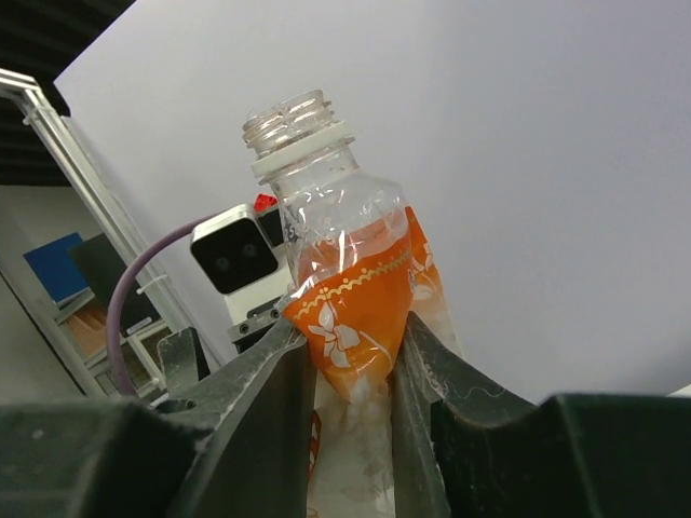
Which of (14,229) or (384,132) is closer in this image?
(384,132)

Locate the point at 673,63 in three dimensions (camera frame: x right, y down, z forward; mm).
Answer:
(422, -253, 581)

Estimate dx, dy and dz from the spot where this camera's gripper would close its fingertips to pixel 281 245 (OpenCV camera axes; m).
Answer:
(-0.042, -0.026, 0.141)

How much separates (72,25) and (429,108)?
125.14 inches

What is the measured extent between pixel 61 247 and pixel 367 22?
297.6 centimetres

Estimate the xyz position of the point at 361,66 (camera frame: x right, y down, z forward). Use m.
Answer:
(0.023, -0.276, 0.669)

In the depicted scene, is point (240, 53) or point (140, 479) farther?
point (240, 53)

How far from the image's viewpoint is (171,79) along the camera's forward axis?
2.452ft

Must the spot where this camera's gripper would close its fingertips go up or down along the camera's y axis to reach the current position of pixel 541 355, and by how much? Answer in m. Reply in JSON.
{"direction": "down", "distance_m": 0.123}

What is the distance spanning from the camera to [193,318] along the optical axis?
2.589 feet

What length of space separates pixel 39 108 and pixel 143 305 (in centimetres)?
39.7

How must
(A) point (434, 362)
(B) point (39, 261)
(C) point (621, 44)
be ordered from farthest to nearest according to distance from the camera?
(B) point (39, 261), (C) point (621, 44), (A) point (434, 362)

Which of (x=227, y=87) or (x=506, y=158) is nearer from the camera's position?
(x=506, y=158)

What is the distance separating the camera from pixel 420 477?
0.244ft

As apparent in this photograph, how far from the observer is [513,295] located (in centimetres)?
66.9

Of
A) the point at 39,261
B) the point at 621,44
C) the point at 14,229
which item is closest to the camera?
the point at 621,44

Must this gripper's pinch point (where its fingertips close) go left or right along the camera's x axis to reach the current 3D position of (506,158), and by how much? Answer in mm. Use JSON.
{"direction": "right", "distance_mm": 222}

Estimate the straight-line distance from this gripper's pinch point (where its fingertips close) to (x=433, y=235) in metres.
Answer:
0.550

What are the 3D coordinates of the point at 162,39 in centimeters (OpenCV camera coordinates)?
(-28.7, -34.6, 74.3)

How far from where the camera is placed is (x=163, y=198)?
78.2cm

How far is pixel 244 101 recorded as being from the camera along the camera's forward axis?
0.718m

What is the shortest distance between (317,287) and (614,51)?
2.167 feet

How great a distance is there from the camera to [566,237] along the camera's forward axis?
0.641 m

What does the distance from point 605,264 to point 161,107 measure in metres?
0.714

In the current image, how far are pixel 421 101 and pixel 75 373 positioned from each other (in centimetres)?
330.7

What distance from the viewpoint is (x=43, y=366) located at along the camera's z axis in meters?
3.086

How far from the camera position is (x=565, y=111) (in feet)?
2.026
